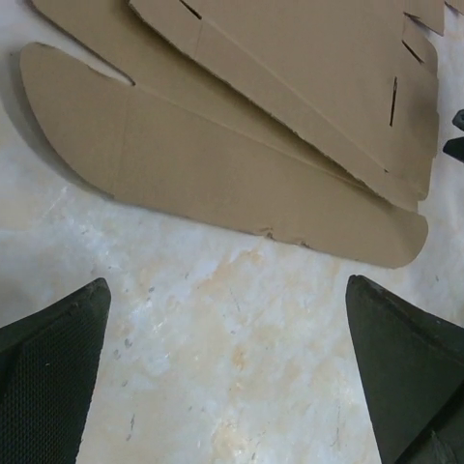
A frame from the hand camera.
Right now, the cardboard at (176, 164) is ten centimetres from the gripper tips.
